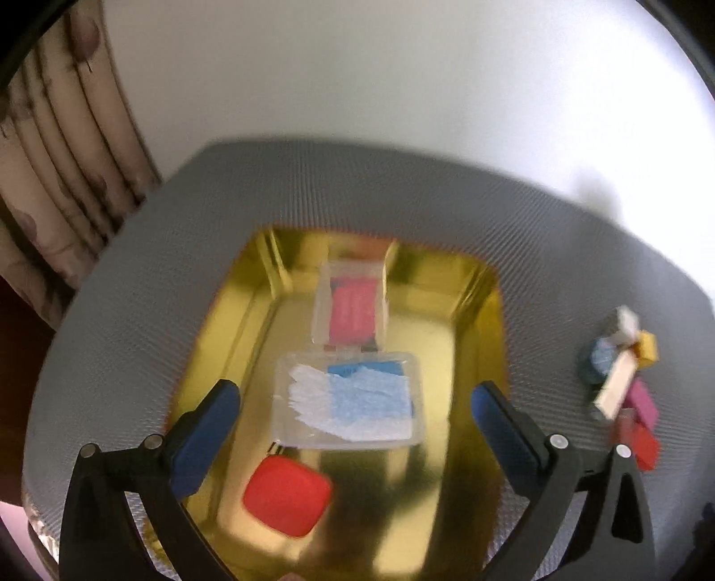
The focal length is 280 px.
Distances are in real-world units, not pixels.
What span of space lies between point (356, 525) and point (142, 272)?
0.326 m

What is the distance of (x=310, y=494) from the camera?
0.126 metres

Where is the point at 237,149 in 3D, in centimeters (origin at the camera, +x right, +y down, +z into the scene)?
(-20.2, -25.6, 38.2)

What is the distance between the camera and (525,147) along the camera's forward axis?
28.6 centimetres

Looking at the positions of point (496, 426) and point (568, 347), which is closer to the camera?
point (496, 426)

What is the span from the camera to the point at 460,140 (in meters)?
0.319

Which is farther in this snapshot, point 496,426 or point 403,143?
point 403,143

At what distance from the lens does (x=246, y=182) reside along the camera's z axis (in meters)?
0.322

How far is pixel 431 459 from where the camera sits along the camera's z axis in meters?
0.156

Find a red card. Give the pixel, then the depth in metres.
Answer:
[353,308], 0.191 metres

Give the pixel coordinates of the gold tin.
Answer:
[477, 358]

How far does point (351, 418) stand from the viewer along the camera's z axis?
144 millimetres

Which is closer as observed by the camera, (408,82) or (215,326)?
(215,326)

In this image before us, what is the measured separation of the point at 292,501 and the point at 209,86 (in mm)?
577

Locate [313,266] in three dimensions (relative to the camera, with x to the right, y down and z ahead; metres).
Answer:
(-0.036, -0.029, 0.220)

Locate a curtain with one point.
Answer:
[53,178]

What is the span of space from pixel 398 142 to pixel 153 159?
62.5cm

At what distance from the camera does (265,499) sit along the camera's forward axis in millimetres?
122

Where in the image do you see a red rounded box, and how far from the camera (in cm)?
(286, 495), 12.4 cm

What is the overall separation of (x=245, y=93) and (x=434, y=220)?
376 mm

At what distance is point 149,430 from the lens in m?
0.161
